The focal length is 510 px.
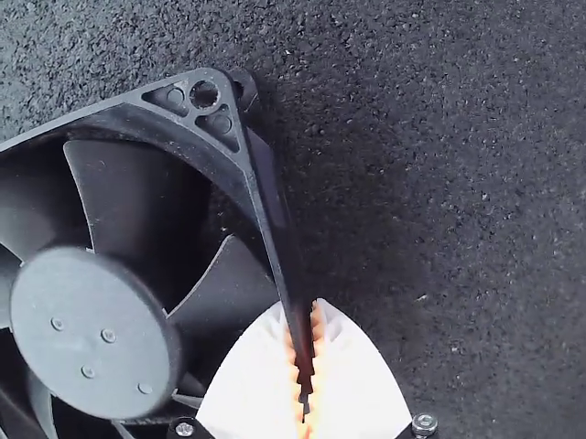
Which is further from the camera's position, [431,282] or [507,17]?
[431,282]

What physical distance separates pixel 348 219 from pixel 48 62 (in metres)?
0.087

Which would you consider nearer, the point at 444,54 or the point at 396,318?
the point at 444,54

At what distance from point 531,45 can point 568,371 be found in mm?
96

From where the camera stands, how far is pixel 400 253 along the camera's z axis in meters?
0.120

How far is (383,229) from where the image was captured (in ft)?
0.388

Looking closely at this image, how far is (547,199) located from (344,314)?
0.197 ft

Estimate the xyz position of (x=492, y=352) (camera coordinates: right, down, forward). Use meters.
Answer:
(0.053, 0.034, 0.127)

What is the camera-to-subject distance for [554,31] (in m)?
0.101

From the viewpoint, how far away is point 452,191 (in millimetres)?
115

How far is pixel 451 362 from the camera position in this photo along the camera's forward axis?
0.129 metres

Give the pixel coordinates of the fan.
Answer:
[119,302]

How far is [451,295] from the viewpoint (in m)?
0.123

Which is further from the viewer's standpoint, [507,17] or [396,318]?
[396,318]

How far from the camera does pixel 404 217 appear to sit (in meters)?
0.117

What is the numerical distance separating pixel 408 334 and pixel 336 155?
1.96 inches

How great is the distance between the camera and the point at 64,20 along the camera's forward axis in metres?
0.105

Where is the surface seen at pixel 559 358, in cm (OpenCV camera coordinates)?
(7.8, 3.8, 12.7)
